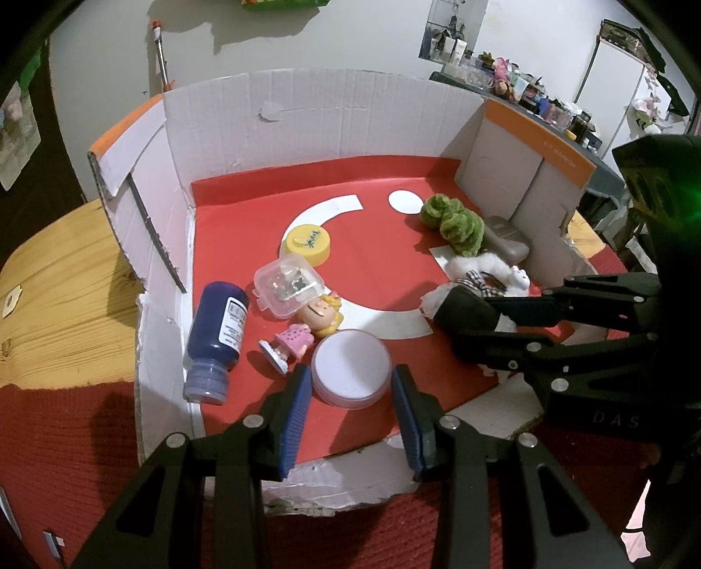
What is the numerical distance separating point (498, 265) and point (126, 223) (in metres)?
0.224

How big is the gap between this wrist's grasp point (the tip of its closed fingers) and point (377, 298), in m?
0.053

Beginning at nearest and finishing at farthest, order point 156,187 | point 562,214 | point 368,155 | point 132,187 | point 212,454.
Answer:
point 212,454 < point 132,187 < point 156,187 < point 562,214 < point 368,155

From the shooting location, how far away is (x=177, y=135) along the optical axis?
0.132m

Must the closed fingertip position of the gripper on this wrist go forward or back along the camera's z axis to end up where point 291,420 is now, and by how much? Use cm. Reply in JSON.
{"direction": "back", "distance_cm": 4.7}

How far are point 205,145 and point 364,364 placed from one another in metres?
0.186

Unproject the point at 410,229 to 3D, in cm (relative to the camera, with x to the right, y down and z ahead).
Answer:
(4.7, -5.9, 20.7)

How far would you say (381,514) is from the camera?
0.100m

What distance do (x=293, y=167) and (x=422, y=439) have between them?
0.679 feet

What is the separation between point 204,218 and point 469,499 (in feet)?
0.761

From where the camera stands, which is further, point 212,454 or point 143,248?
point 143,248

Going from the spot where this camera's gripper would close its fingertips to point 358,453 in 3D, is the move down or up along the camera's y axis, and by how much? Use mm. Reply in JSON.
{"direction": "down", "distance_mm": 33}

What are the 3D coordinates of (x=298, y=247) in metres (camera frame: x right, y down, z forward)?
(-0.033, -0.034, 0.164)

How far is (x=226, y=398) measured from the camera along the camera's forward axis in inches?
4.64

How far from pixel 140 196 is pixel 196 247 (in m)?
0.080

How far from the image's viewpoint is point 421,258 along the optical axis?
0.622 ft

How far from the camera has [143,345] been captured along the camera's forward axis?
0.084m

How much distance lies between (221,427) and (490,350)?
0.136 m

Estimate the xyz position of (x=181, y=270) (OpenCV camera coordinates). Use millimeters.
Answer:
(-108, -20, 145)

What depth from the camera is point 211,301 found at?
0.119m

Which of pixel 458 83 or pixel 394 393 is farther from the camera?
pixel 458 83

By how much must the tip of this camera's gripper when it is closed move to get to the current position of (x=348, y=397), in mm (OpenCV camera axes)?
(-1, 7, -17)

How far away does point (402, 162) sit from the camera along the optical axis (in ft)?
0.744

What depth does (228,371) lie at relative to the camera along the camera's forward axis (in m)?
0.126

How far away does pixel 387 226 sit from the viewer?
0.204 m

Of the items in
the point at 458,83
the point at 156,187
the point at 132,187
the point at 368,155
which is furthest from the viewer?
the point at 458,83

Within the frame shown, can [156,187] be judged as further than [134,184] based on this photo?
Yes
